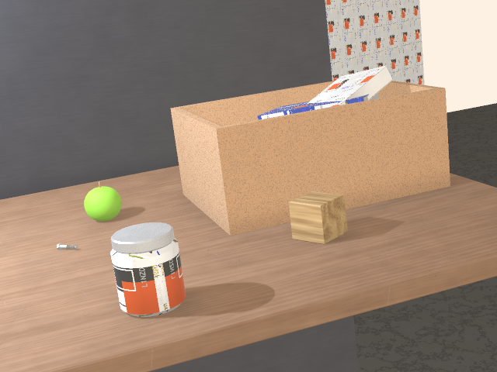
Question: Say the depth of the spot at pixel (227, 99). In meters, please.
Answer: Around 1.39 metres.

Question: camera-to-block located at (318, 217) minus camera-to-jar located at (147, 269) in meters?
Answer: Around 0.18 metres.

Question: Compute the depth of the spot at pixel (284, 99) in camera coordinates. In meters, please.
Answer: Around 1.43 metres.

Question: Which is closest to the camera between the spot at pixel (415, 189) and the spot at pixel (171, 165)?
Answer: The spot at pixel (415, 189).

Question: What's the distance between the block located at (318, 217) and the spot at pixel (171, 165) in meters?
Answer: Around 0.69 metres.

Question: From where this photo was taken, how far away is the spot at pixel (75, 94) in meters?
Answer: Around 1.57 metres.

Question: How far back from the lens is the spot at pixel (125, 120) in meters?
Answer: Around 1.61 metres.

